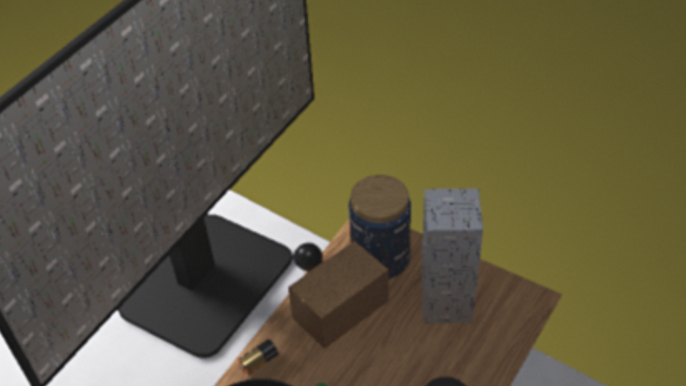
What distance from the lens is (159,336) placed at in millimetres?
1261

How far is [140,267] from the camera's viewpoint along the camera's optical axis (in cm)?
115.4

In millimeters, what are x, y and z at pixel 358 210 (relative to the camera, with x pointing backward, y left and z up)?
(-1227, -22, -24)

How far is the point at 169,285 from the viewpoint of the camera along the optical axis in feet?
4.32

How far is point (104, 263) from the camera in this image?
1.08 m

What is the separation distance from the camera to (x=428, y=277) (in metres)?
1.18

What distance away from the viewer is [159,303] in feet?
4.25

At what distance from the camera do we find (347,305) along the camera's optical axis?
1.22 m

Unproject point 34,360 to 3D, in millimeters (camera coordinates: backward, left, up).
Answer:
(-1037, 342, -187)

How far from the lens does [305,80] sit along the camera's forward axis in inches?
53.25

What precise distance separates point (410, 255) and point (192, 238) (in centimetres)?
31.8

